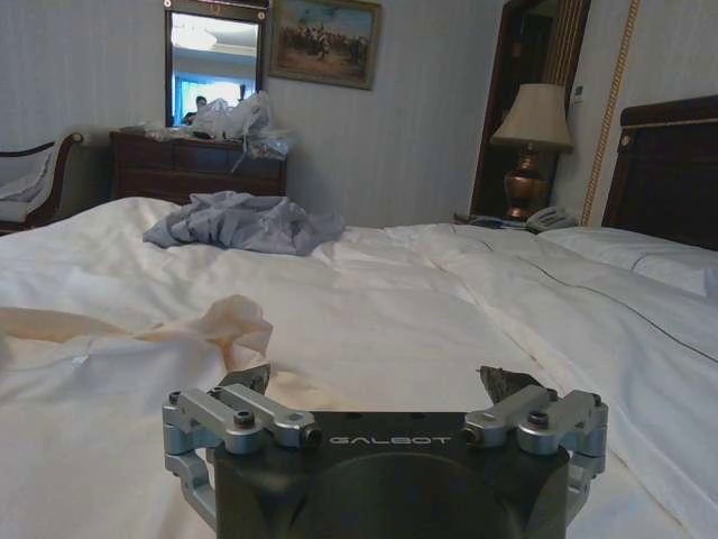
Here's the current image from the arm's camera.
Prompt: Tell me how far into the scene point [46, 97] sits, measured from the camera. (Unit: m) Leave out the unit.
Response: 3.23

Prompt: So how far away from us is the shirt at pixel [214, 328] in this picture, in m? Leave out the unit.
Response: 0.49

Prompt: Order point [486, 145] and point [662, 396] by distance to the camera: which is closest?
Response: point [662, 396]

